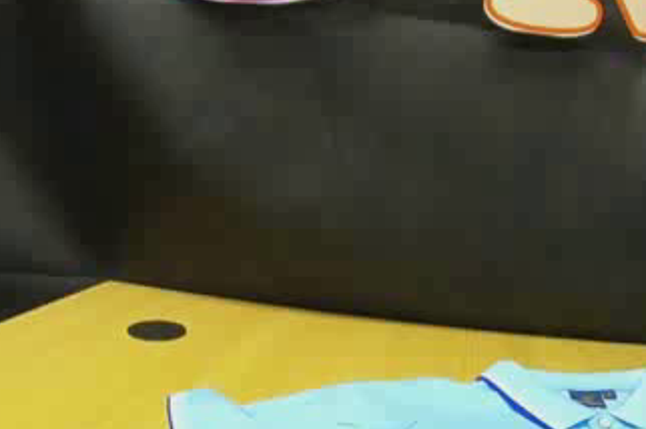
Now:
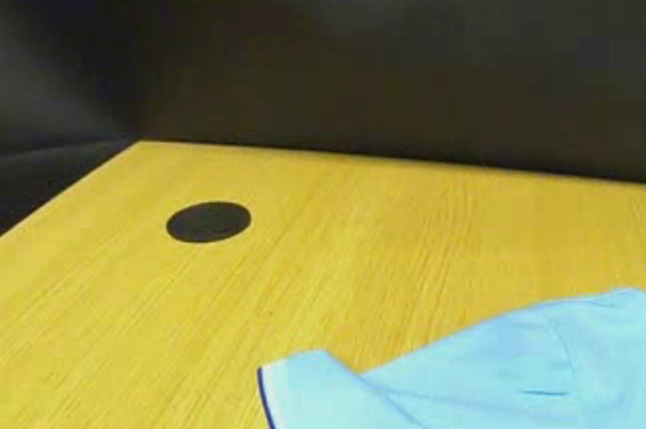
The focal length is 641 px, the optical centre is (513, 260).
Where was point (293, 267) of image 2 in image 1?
[210, 359]
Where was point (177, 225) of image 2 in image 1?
[129, 330]
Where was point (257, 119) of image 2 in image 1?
[199, 267]
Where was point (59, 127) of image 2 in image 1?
[49, 258]
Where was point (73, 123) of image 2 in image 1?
[60, 257]
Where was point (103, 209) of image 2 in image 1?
[73, 317]
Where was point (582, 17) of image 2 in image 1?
[428, 197]
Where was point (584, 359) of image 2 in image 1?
[386, 412]
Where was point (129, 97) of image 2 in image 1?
[105, 244]
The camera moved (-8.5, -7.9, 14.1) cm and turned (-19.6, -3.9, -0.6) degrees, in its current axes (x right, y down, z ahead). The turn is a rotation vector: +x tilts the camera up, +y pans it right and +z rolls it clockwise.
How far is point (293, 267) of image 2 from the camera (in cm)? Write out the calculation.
In image 1: (210, 359)
Lens distortion: too large to triangulate
Estimated depth ≈ 32.1 cm
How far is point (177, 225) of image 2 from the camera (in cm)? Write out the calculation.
In image 1: (129, 330)
Lens distortion: too large to triangulate
Estimated depth ≈ 34.6 cm
